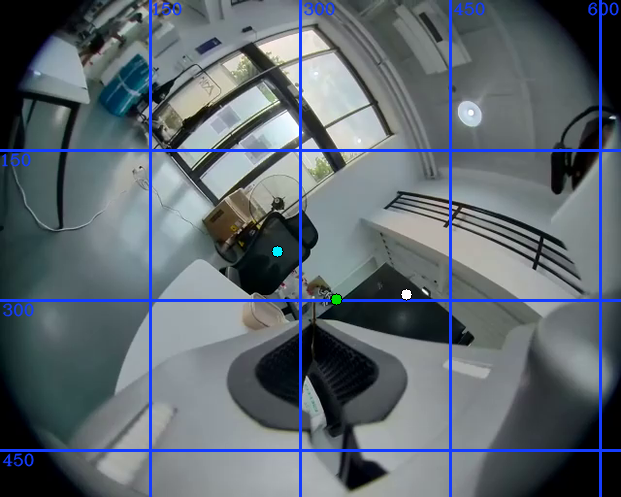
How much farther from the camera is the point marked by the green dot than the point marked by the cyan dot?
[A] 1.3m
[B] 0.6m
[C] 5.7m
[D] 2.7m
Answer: D
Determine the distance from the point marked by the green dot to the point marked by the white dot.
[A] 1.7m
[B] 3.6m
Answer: B
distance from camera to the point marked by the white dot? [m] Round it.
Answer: 0.4m.
